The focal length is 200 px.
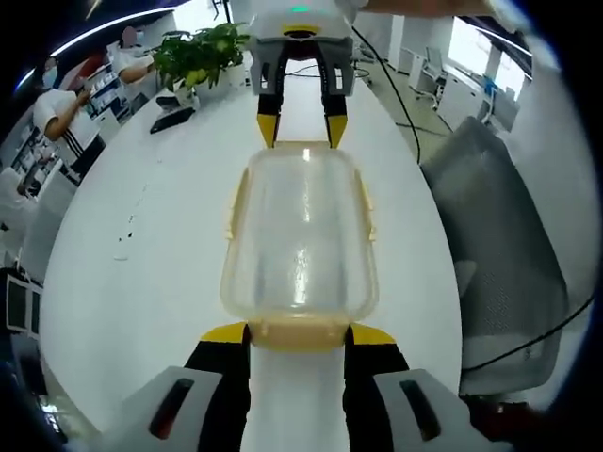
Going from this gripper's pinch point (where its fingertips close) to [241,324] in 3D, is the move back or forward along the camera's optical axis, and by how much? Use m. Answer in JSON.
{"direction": "back", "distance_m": 0.020}

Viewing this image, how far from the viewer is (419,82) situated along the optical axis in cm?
233.0

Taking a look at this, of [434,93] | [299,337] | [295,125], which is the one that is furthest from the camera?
[434,93]

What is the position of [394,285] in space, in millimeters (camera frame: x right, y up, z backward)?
(130, -71, -242)

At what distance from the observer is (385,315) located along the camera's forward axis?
22.4 centimetres

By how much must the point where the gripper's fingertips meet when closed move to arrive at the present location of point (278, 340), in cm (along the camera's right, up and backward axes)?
(-1.0, -1.4, 1.6)

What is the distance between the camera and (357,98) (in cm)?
49.8

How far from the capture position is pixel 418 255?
260 millimetres

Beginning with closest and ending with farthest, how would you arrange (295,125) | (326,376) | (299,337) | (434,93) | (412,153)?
(299,337), (326,376), (412,153), (295,125), (434,93)

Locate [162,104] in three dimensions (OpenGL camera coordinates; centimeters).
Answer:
(-53.3, 50.4, -52.1)

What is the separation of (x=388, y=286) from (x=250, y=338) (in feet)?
0.667

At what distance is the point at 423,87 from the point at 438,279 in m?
4.094

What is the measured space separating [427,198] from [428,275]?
0.151m

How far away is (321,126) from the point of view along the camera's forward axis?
411mm

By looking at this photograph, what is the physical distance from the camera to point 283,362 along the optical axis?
0.203 m

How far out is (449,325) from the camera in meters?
0.205

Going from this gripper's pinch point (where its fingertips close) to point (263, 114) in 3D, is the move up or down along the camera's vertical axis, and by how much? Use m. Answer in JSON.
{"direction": "up", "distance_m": 0.170}

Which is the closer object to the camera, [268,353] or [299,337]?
[299,337]

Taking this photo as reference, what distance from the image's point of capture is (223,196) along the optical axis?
0.322 m

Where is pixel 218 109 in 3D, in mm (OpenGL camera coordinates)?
(-248, 383, -495)

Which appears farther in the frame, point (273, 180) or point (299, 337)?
point (273, 180)

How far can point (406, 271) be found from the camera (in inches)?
9.83

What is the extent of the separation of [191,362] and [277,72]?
0.725 feet

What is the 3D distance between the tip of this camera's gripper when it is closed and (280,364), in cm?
13.3

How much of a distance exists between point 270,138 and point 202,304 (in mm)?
227

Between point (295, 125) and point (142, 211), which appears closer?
point (142, 211)

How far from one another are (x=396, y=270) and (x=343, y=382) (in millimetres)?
166
